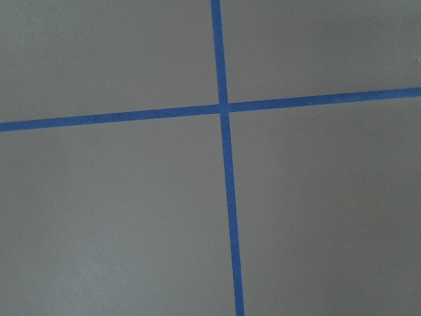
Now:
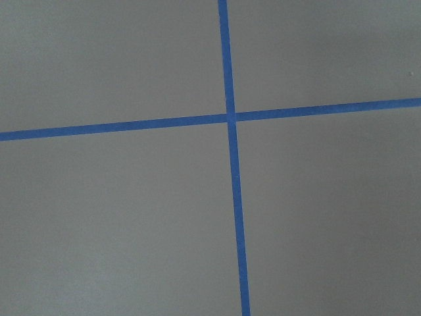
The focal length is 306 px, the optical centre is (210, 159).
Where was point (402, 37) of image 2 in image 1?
[409, 20]
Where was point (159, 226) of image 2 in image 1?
[150, 220]
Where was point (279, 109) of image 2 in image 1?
[274, 99]
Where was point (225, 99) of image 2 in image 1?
[217, 88]
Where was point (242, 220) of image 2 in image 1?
[235, 214]
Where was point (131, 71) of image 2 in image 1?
[119, 60]
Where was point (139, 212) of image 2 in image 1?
[130, 206]
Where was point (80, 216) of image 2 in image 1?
[71, 210]
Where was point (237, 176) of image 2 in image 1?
[230, 169]
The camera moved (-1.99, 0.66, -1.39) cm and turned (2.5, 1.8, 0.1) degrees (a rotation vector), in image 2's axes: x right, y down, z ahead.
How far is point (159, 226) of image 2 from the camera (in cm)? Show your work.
In image 1: (150, 220)
Lens distortion: small
Without the rotation = (150, 220) rotated by (-2.5, -1.8, -0.1) degrees = (139, 235)
Shift in x = 139 − 159 = -20 px
Pixels from centre = 139 − 210 = -71 px
Depth = (focal length × move right − pixels from centre × move ahead) / shift = (306 × (-1.99) − (-71) × (-1.39)) / (-20) = (-608.94 − 98.69) / (-20) = -707.63 / (-20) = 35.4 cm
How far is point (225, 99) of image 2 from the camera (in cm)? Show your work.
In image 1: (217, 88)
Lens distortion: small
Without the rotation = (217, 88) rotated by (-2.5, -1.8, -0.1) degrees = (207, 102)
Shift in x = 207 − 225 = -18 px
Pixels from centre = 207 − 210 = -3 px
Depth = (focal length × move right − pixels from centre × move ahead) / shift = (306 × (-1.99) − (-3) × (-1.39)) / (-18) = (-608.94 − 4.17) / (-18) = -613.11 / (-18) = 34.1 cm
